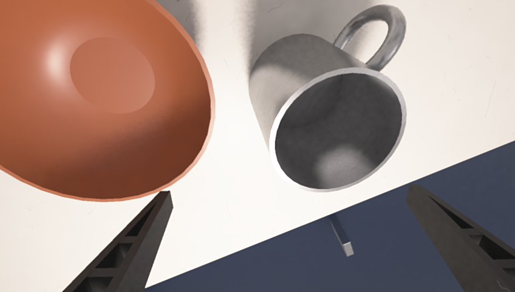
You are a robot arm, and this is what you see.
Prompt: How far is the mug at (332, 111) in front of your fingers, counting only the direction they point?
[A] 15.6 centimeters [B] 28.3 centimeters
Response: [A] 15.6 centimeters

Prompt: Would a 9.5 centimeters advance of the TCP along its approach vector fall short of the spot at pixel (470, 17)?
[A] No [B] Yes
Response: [B] Yes

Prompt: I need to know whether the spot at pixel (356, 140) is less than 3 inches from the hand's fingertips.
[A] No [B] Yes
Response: [A] No

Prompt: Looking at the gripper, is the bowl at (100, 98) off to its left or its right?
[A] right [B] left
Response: [B] left

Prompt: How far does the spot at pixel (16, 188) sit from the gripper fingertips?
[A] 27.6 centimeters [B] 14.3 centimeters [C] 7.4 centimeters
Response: [A] 27.6 centimeters

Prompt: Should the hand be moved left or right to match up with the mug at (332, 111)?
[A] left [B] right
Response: [B] right

